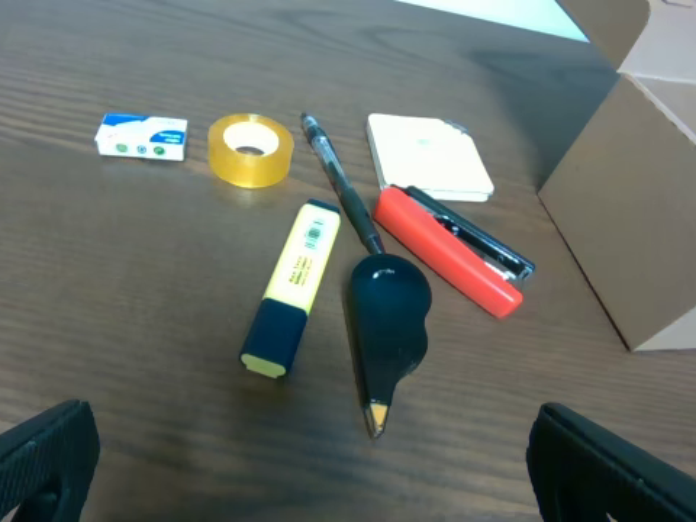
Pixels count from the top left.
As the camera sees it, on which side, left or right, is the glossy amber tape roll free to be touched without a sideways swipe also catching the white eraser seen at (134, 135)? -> right
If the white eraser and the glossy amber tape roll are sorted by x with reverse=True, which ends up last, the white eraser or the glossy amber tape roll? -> the white eraser
